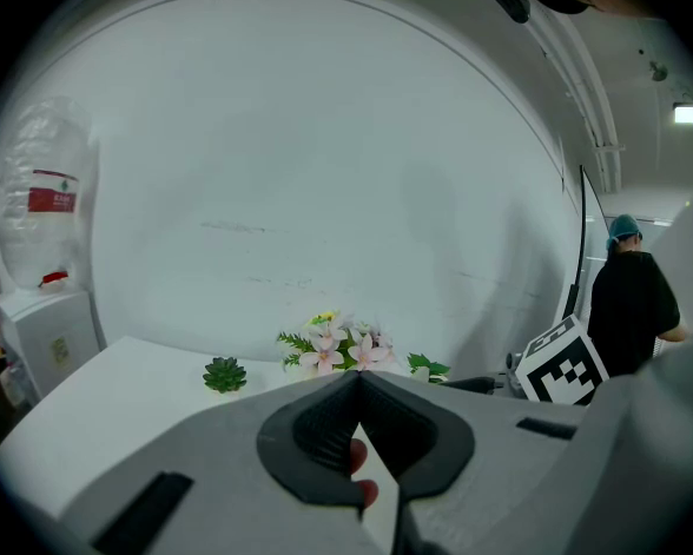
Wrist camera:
How far into the scene is pixel (x=206, y=261), counting from the camera?
Answer:
0.372 meters
Identify the one closer to the camera: pixel (x=258, y=377) or pixel (x=296, y=163).
Answer:
pixel (x=258, y=377)
Is pixel (x=396, y=248) or is pixel (x=228, y=297) the farther one from the camera?
Answer:
pixel (x=396, y=248)
Tell me the distance between the camera and pixel (x=376, y=119).
Answer:
0.413 meters
camera to pixel (x=236, y=293) distance pls
Answer:
0.401 meters
